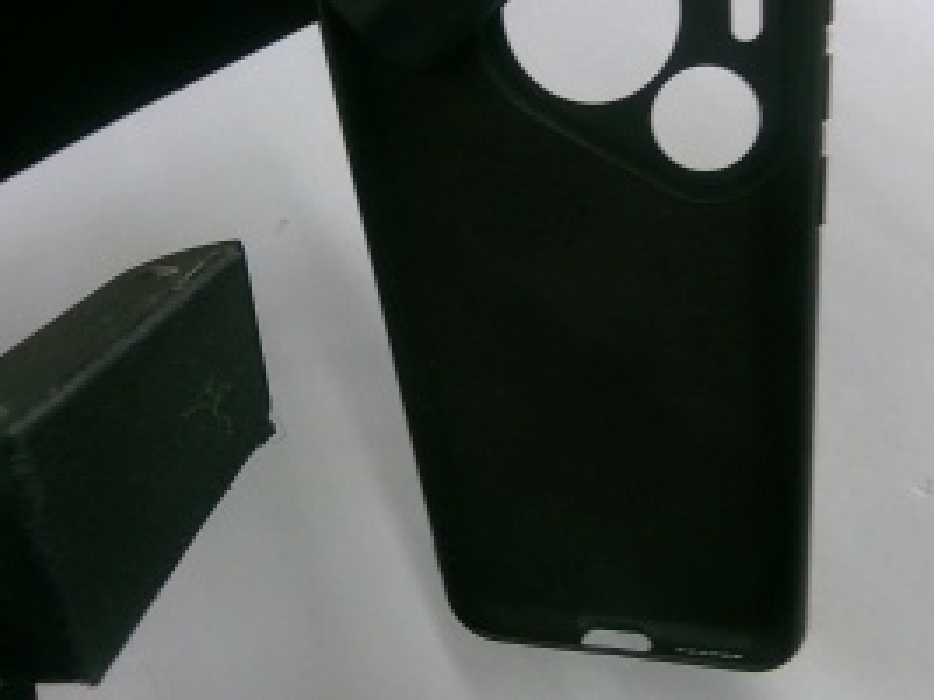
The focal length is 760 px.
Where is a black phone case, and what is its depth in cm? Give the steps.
Location: (596, 274)
Opposite edges: (376, 264), (816, 264)
Size in the image = 816 − 376 = 440 px
Actual size ≈ 7.8 cm
Depth = focal length × actual size ÷ size in the image = 760 × 7.8 ÷ 440 = 13.5 cm
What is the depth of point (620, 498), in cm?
15.0
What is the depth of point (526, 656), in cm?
20.9
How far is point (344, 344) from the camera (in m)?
0.292
